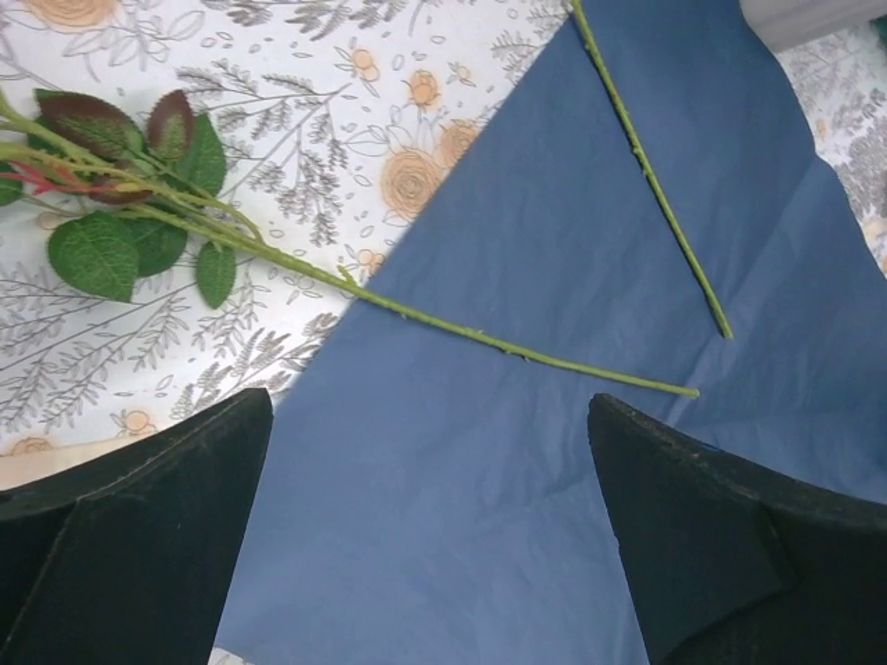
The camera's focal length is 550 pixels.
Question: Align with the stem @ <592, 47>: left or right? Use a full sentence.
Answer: To line up with the stem @ <592, 47>, the gripper must shift right.

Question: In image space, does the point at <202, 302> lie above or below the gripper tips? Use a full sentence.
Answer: In the photo, the point at <202, 302> is above the gripper tips.

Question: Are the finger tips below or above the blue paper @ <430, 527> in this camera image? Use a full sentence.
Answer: In the camera image, the finger tips are above the blue paper @ <430, 527>.

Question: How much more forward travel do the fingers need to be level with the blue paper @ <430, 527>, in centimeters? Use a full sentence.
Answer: The approach-axis offset between the TCP and the blue paper @ <430, 527> is 4.4 centimeters.

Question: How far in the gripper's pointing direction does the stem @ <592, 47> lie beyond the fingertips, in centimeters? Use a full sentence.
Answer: Moving straight along its axis, the tool tip reaches the level of the stem @ <592, 47> after 29.7 centimeters.

